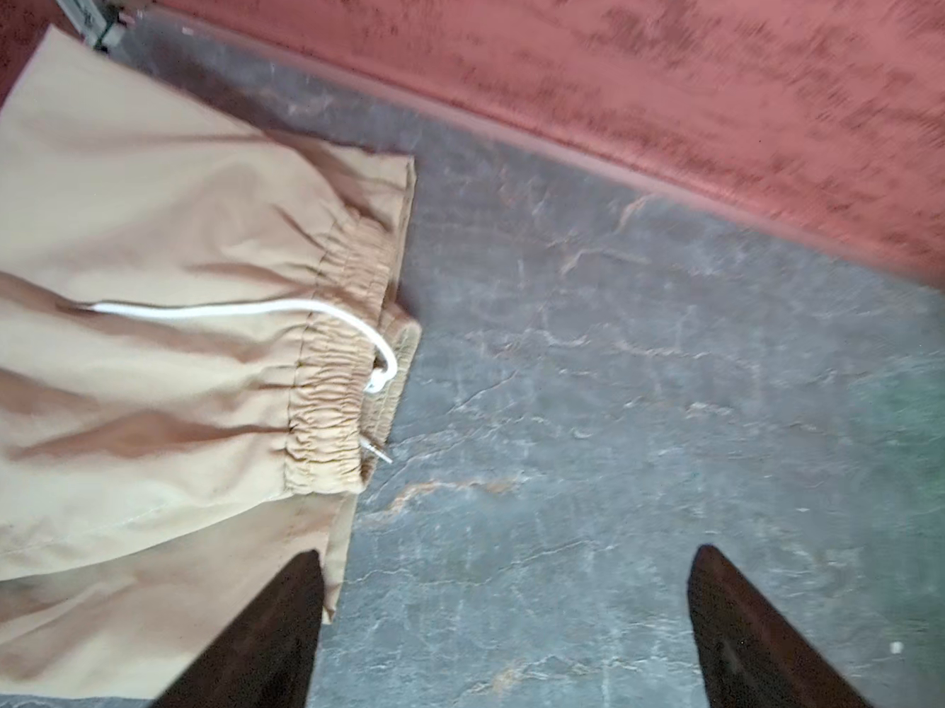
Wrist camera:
Which way should the white drawstring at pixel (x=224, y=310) slide to get closer to the centre of the photo, right or left? Answer: right
The white drawstring sits toward which compass direction, west or east, if this photo was taken with the camera level and looking north? Answer: west
